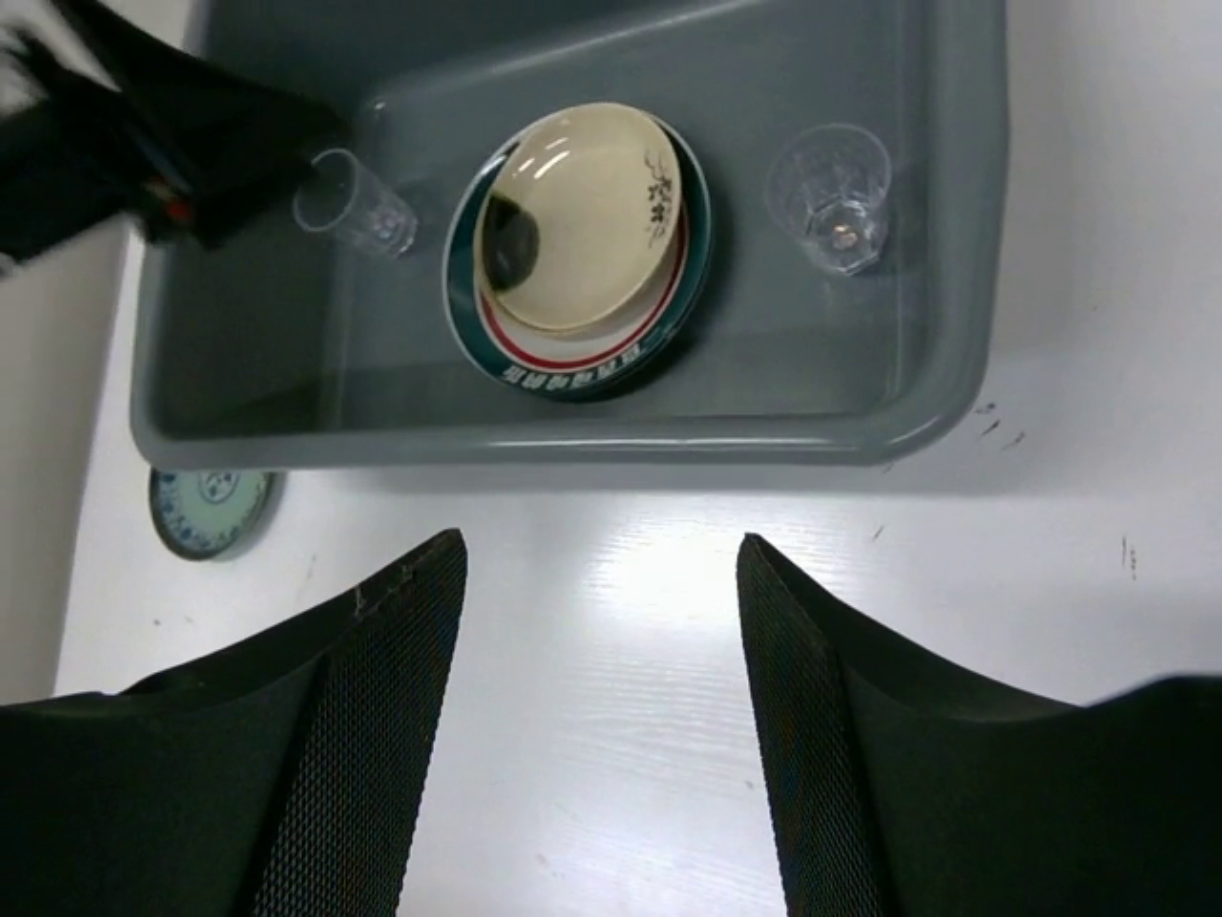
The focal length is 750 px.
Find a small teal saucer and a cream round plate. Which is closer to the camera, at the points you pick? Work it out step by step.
Small teal saucer: pixel (210, 512), depth ≈ 64.5 cm
Cream round plate: pixel (585, 220), depth ≈ 50.5 cm
Compare the depths: 50.5 < 64.5
Closer: cream round plate
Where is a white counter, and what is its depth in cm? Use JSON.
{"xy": [1072, 572], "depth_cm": 37.5}
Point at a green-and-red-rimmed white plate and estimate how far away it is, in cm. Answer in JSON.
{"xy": [573, 371], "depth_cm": 48.3}
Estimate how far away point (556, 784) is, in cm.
47.5
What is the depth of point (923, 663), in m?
0.083
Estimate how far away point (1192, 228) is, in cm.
37.5
